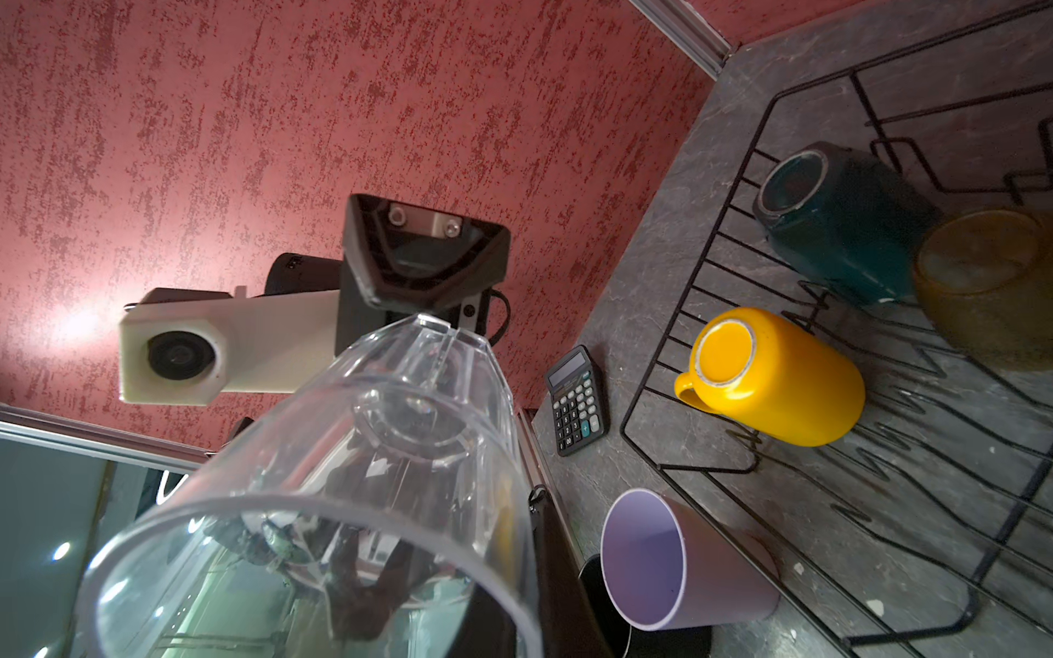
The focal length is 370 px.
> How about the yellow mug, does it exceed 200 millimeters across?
No.
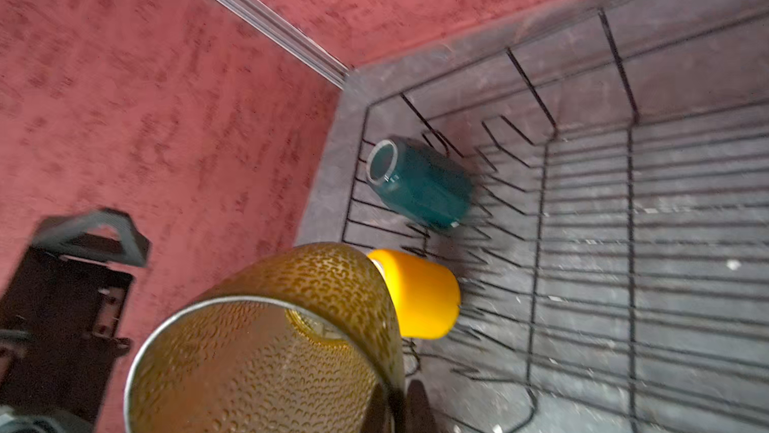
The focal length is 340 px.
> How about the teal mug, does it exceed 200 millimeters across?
No.
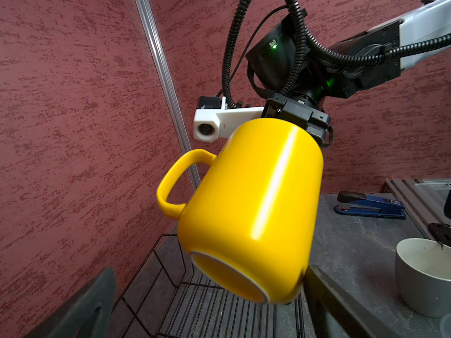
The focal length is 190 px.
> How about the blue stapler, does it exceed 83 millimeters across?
No.
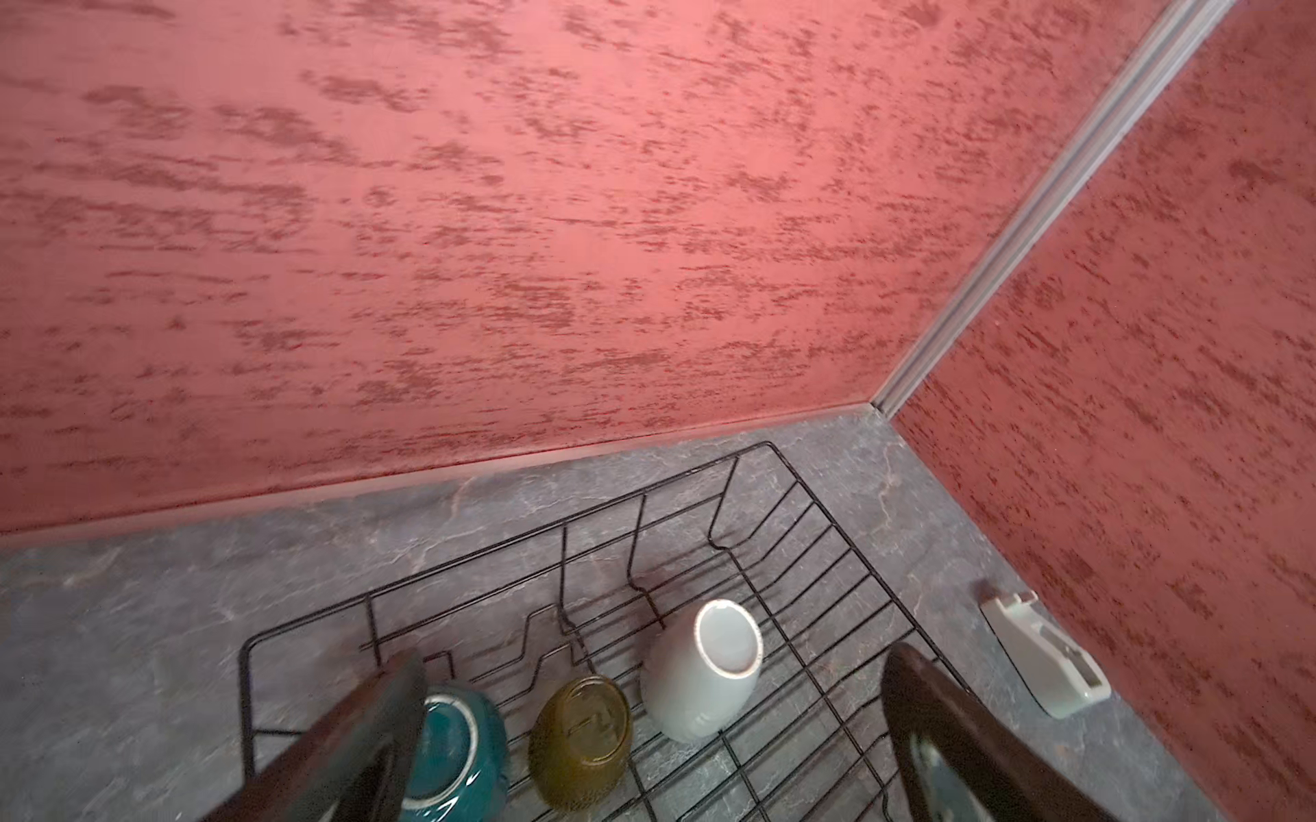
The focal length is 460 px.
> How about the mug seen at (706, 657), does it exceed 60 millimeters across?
Yes.
